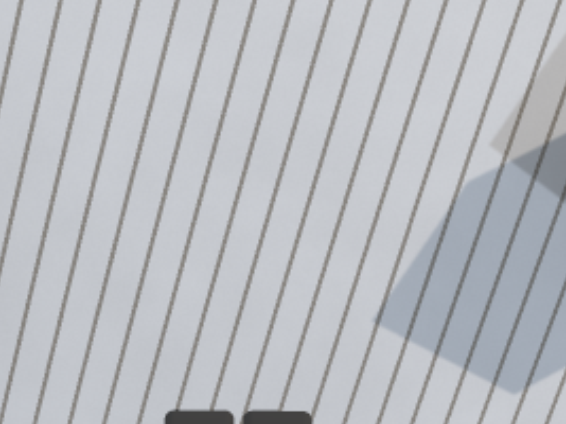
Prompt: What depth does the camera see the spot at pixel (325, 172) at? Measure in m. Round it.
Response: It's about 0.34 m away.

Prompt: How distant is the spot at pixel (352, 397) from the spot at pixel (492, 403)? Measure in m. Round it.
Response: 0.04 m or so.

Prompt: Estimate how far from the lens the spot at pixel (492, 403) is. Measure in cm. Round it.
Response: Maybe 37 cm.

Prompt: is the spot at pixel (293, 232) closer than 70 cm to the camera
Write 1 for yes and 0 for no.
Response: 1

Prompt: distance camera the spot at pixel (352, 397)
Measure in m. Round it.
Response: Its depth is about 0.37 m.

